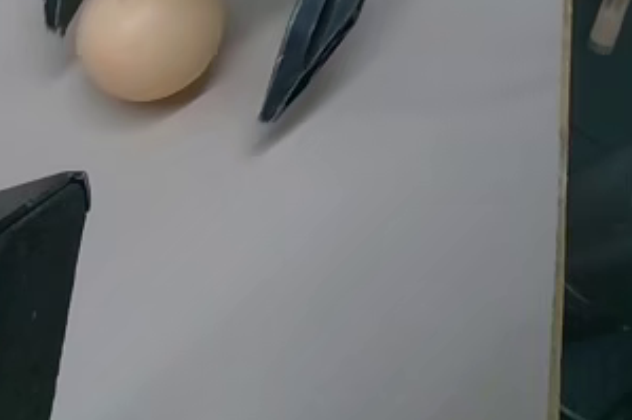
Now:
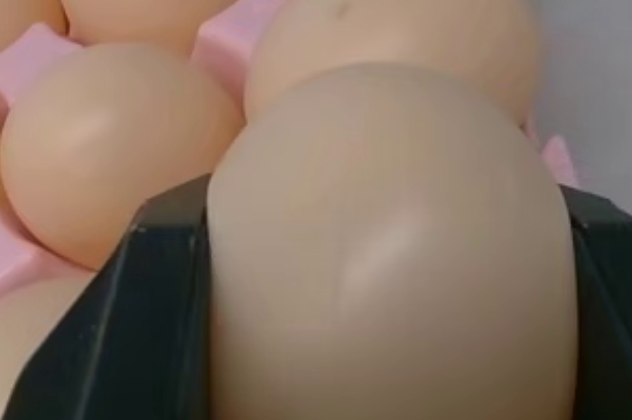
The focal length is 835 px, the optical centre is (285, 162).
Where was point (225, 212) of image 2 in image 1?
out of view
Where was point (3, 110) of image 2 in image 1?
out of view
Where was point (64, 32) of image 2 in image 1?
out of view
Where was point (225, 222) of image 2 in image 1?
out of view
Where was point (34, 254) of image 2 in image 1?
out of view
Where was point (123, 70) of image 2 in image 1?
out of view
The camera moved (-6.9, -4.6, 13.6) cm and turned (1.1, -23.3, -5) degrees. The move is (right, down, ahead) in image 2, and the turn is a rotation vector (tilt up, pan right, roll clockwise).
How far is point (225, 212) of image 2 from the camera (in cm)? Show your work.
In image 1: out of view, so can't triangulate
Depth by eye ≈ 7.8 cm
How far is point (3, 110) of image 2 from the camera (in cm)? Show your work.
In image 1: out of view, so can't triangulate
Depth by eye ≈ 15.1 cm
